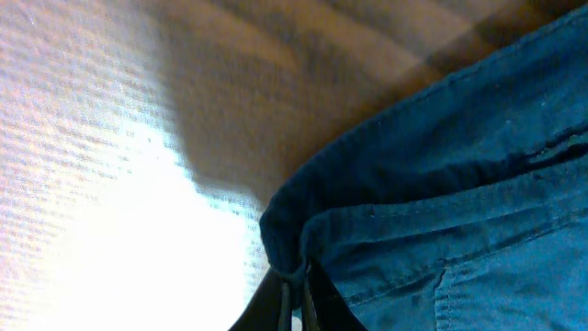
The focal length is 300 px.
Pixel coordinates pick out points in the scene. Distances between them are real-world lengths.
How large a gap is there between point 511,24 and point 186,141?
0.091 m

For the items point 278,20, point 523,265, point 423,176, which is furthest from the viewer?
point 523,265

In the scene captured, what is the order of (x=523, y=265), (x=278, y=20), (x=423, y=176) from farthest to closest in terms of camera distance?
(x=523, y=265), (x=423, y=176), (x=278, y=20)

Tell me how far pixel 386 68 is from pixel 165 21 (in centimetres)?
5.6

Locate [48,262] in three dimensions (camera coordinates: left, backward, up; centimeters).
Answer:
(8.9, -10.6, -3.5)

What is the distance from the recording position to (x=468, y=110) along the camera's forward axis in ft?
0.269

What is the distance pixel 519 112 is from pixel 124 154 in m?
0.114

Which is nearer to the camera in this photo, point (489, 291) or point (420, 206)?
point (420, 206)

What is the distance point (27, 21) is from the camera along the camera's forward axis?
6.9 centimetres

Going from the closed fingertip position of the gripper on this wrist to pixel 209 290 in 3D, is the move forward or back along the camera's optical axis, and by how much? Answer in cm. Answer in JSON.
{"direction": "forward", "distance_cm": 2.2}

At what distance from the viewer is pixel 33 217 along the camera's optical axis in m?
0.096

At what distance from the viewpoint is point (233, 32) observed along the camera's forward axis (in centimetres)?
7.2

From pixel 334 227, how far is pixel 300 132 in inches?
1.36

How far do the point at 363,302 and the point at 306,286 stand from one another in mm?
58

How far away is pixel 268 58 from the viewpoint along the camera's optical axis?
75mm

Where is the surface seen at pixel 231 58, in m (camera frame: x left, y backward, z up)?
(0.016, -0.075, 0.027)

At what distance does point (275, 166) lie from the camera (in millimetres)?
91

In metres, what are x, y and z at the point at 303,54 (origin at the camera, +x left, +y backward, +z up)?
(-0.002, -0.075, 0.028)

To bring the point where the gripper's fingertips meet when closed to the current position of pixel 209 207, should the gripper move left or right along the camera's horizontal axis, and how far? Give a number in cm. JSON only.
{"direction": "left", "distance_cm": 2.8}

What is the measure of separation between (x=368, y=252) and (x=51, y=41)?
110 millimetres

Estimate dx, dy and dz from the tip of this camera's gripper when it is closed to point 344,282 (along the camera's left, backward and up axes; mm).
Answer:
(-19, -17, -10)

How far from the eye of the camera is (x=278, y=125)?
0.084 metres

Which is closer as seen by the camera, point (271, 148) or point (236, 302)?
point (271, 148)

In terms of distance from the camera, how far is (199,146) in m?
0.086

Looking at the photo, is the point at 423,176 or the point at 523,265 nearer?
the point at 423,176

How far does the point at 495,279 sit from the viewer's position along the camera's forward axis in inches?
4.68

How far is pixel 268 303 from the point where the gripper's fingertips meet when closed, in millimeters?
33
